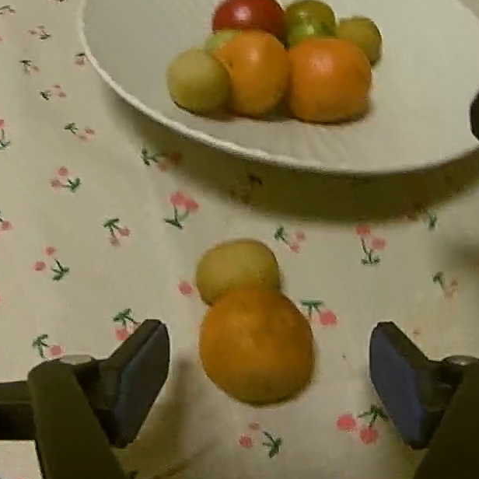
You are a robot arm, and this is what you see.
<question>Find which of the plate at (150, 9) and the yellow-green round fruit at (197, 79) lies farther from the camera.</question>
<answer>plate</answer>
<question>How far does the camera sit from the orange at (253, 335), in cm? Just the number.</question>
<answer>16.8</answer>
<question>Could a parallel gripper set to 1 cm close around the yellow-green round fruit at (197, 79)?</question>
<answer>No</answer>
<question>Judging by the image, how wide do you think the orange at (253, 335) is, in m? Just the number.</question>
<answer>0.035</answer>
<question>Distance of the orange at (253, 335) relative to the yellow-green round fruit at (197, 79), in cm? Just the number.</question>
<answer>10.1</answer>
